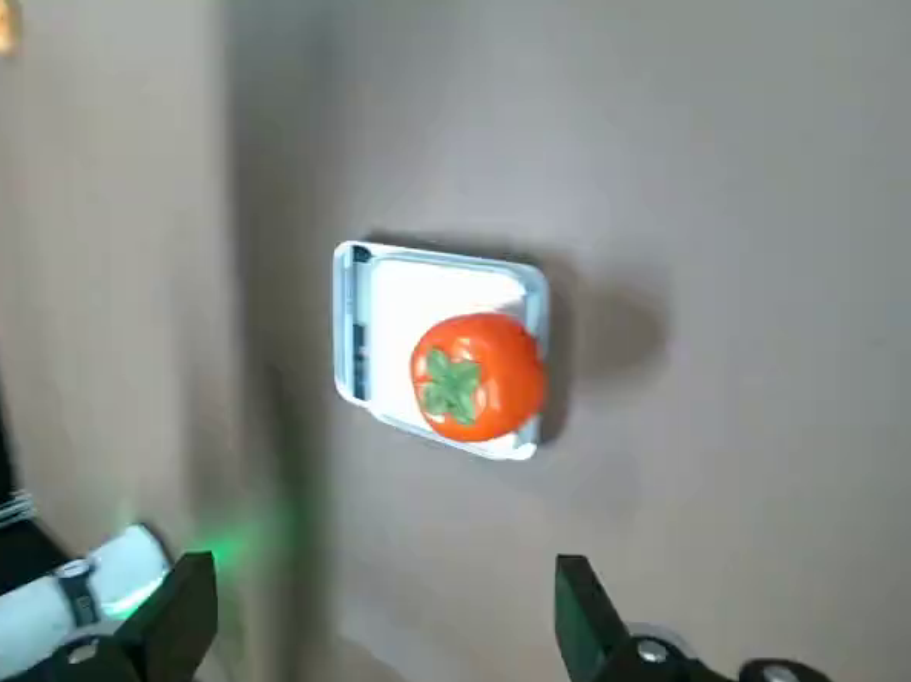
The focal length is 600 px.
To line up with the orange-red tomato @ (476,377), the gripper must shift right.
The small silver scale @ (420,302) lies ahead of the gripper tips, along the gripper axis, by 12 inches.
The distance from the camera to the orange-red tomato @ (476,377) comes out to 14 inches.
On the wrist cam picture, the small silver scale @ (420,302) is away from where the fingers aim, vertically, by 2 inches up.
